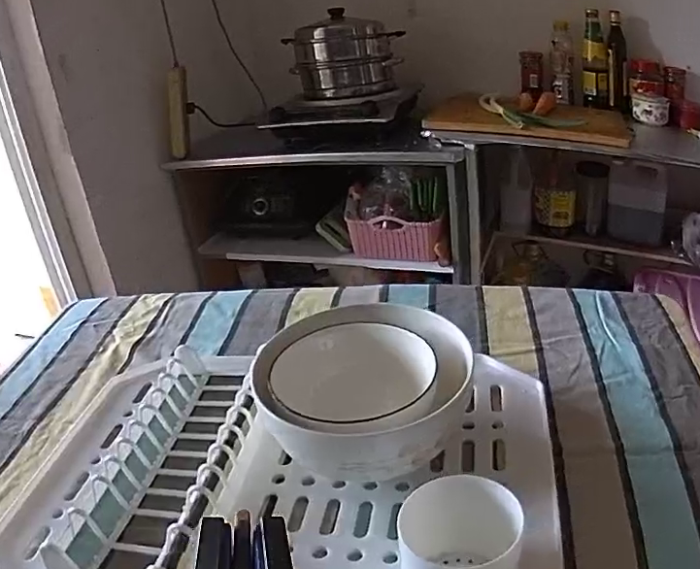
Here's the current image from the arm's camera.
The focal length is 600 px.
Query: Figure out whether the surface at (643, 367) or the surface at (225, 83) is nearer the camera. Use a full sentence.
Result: Looking at the surface at (225, 83) and the surface at (643, 367), what sits nearer the lens is the surface at (643, 367).
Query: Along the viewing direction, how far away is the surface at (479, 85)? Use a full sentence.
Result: The z-distance from the camera to the surface at (479, 85) is 1.55 metres.
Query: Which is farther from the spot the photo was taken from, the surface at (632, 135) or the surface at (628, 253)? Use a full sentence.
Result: Between the surface at (628, 253) and the surface at (632, 135), the one that lies farther from the camera is the surface at (628, 253).
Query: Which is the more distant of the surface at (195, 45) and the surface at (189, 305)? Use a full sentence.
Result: In terms of distance to the camera, between the surface at (195, 45) and the surface at (189, 305) the larger belongs to the surface at (195, 45).
